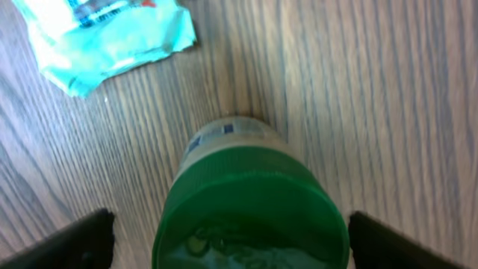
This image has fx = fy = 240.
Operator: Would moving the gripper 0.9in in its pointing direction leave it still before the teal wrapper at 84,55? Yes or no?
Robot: yes
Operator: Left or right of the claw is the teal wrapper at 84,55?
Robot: left
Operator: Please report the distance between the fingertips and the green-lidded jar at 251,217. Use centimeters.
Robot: approximately 2.3cm
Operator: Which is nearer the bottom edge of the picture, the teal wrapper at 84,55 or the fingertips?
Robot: the fingertips
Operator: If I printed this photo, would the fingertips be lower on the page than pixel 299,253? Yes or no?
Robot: no
